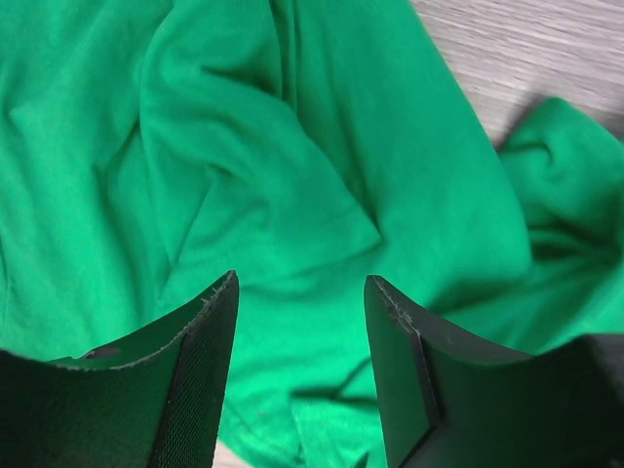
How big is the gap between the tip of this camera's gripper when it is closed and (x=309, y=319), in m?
0.069

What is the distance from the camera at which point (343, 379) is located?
0.767ft

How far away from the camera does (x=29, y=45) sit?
0.555 ft

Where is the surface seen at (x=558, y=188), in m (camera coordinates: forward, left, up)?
(0.176, -0.114, 0.022)

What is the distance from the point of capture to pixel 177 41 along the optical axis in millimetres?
154

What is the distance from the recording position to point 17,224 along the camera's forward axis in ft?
0.643

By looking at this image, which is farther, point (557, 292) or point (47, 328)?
point (47, 328)

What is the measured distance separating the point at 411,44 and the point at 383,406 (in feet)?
0.457

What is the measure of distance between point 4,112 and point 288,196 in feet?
0.445

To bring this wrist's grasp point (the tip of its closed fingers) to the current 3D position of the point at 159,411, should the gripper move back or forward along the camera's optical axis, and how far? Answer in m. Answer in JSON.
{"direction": "back", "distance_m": 0.082}

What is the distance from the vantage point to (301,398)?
246 millimetres

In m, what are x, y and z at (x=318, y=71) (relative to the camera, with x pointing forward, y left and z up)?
(0.169, -0.002, 0.073)

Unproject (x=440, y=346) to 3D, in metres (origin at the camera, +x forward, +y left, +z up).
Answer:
(0.078, -0.026, -0.022)

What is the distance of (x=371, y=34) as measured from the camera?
157mm

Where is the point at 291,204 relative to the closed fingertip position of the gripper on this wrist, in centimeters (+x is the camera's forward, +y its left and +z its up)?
(3.1, 0.7, 3.3)

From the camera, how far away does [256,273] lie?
0.197 meters

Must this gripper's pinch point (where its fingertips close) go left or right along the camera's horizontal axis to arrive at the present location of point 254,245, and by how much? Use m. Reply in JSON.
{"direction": "left", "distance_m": 0.025}

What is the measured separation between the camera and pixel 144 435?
63 millimetres

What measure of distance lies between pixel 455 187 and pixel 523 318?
2.53 inches

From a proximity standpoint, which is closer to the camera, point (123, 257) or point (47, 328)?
point (123, 257)

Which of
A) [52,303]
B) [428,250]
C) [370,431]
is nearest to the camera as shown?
[428,250]

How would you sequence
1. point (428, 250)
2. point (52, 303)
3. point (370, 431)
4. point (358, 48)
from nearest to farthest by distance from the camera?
point (358, 48) < point (428, 250) < point (52, 303) < point (370, 431)

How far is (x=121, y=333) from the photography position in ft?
0.710

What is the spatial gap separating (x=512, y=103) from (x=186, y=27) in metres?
0.147

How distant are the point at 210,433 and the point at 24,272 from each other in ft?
0.559

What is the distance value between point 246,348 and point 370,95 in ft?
0.519

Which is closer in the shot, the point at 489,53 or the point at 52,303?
the point at 489,53
